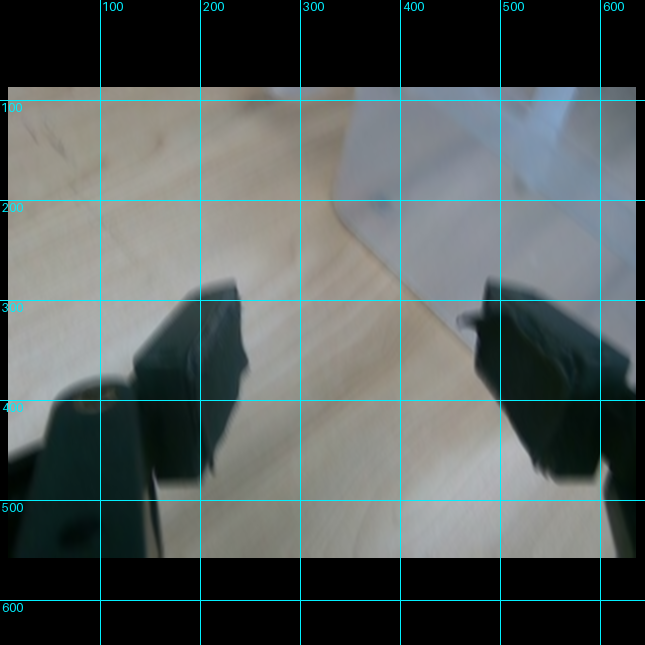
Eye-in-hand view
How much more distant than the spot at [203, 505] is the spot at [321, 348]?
The difference in camera distance, the spot at [321, 348] minus the spot at [203, 505], is 3.7 cm.
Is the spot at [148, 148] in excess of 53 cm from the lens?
No
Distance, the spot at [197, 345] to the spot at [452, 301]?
The distance of the spot at [197, 345] from the spot at [452, 301] is about 14.9 cm.
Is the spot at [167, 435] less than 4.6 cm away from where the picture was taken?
No
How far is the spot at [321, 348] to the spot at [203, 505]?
The Euclidean distance from the spot at [321, 348] to the spot at [203, 505] measures 8.0 cm.
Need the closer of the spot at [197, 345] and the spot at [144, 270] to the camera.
Looking at the spot at [197, 345] and the spot at [144, 270], the camera sits closer to the spot at [197, 345].
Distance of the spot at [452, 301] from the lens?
The distance between the camera and the spot at [452, 301] comes out to 20.1 cm.
